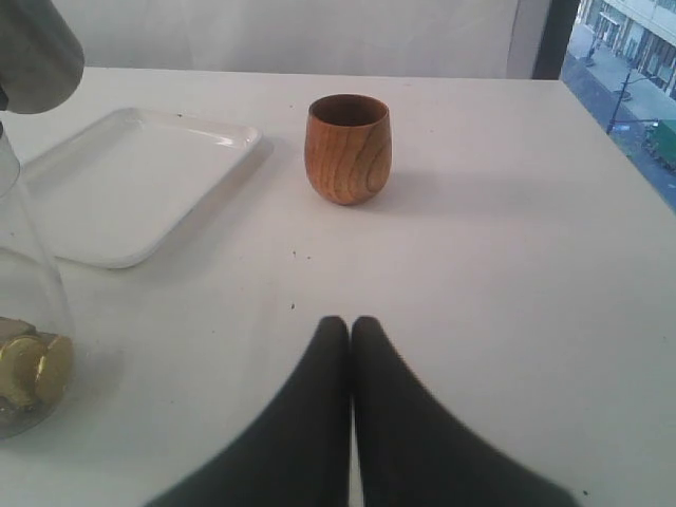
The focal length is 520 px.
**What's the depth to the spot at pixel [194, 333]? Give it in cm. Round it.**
about 34cm

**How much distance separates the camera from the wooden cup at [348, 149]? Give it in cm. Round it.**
about 42cm

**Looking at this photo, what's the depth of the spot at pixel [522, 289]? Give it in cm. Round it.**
about 38cm

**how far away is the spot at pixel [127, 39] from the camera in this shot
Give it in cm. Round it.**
about 76cm

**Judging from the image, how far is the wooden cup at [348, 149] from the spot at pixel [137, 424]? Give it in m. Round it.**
about 0.24m

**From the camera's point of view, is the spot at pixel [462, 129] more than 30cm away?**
yes

